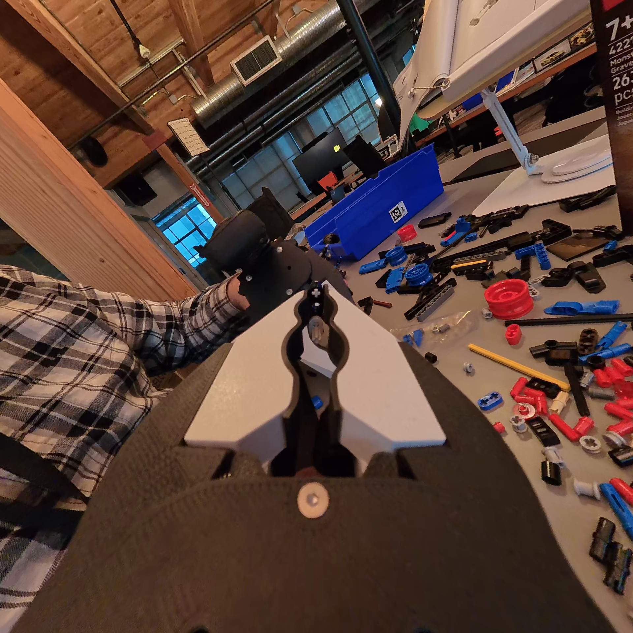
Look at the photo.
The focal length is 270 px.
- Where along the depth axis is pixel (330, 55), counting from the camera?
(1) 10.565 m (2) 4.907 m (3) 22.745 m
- 2
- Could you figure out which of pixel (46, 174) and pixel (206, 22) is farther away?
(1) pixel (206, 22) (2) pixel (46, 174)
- 1
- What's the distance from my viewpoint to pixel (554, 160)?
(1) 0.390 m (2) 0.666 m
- 1
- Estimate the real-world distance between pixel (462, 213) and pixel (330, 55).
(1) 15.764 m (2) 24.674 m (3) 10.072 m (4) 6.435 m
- 4
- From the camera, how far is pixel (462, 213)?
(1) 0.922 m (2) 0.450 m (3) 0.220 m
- 2
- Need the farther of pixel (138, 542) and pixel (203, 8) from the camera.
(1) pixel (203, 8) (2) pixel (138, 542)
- 1
